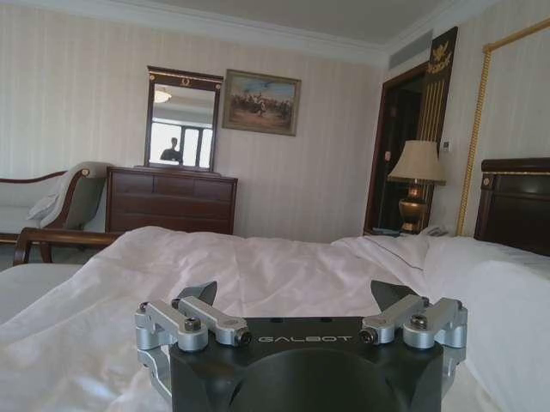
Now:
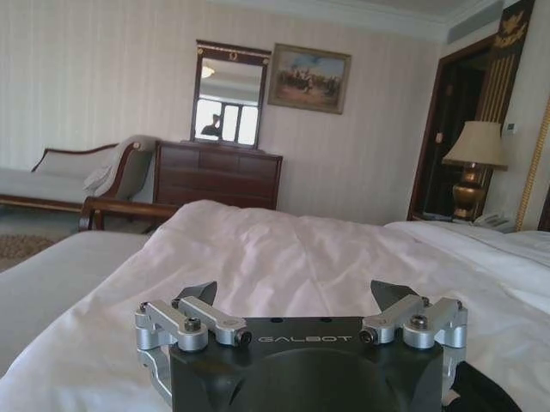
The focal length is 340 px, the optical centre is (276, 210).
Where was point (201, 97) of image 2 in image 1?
[157, 121]
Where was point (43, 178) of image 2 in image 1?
out of view
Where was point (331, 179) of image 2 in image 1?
[288, 199]
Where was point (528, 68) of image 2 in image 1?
[456, 92]
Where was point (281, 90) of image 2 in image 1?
[235, 114]
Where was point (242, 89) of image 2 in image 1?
[198, 113]
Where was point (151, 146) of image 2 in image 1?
[102, 172]
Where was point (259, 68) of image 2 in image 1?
[212, 93]
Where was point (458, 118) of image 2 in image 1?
[403, 137]
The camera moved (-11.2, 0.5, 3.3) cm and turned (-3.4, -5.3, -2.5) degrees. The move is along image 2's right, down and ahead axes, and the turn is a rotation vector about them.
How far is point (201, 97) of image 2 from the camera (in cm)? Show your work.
Match in image 1: (157, 121)
Lens distortion: small
Corrected for the turn = (157, 121) rotated by (3.4, 5.3, 2.5) degrees = (194, 97)
Shift in x = 194 - 201 = -7 px, too small to triangulate
Estimated depth ~ 337.6 cm
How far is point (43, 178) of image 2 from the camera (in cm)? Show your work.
Match in image 1: out of view, so can't triangulate
Estimated depth ~ 302.6 cm
